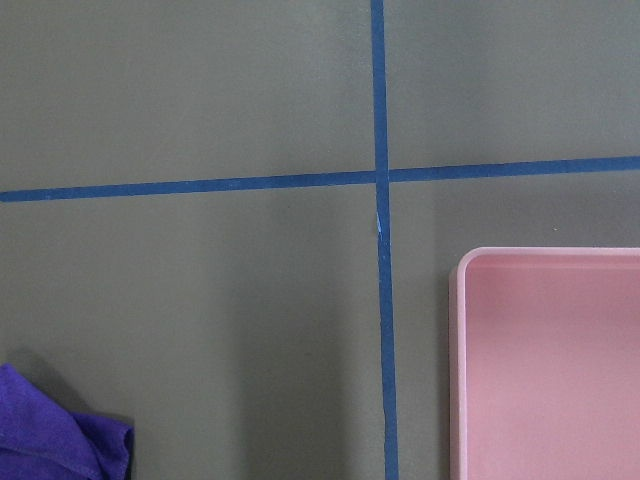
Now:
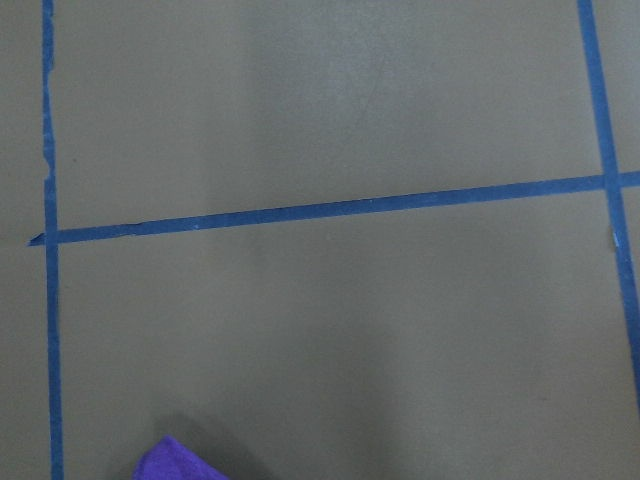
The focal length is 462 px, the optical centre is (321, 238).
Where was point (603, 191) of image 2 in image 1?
[373, 184]
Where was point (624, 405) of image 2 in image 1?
[371, 363]
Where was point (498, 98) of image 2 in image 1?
[296, 100]
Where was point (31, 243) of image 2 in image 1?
out of view
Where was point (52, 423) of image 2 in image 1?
out of view
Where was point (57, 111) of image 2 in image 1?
out of view
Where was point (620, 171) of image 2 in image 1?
[389, 168]
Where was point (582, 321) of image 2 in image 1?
[345, 292]
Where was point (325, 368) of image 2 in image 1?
[140, 318]
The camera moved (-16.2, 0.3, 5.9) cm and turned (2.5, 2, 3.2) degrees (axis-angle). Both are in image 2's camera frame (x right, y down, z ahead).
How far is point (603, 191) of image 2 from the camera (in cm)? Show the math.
Same point in image 1: (373, 184)
Lens distortion: small
Without the rotation = (373, 184) rotated by (-2.5, -2, -3.2) degrees = (354, 202)
Parallax in x = 354 − 603 = -249 px
Pixels from centre = 354 − 321 = 33 px
Depth = (focal length × move right − pixels from centre × move ahead) / parallax = (462 × (-16.2) − 33 × 5.9) / (-249) = (-7484.4 − 194.7) / (-249) = -7679.1 / (-249) = 30.8 cm
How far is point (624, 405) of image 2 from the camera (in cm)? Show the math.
Same point in image 1: (371, 363)
Lens distortion: small
Without the rotation = (371, 363) rotated by (-2.5, -2, -3.2) degrees = (363, 382)
Parallax in x = 363 − 624 = -261 px
Pixels from centre = 363 − 321 = 42 px
Depth = (focal length × move right − pixels from centre × move ahead) / parallax = (462 × (-16.2) − 42 × 5.9) / (-261) = (-7484.4 − 247.8) / (-261) = -7732.2 / (-261) = 29.6 cm
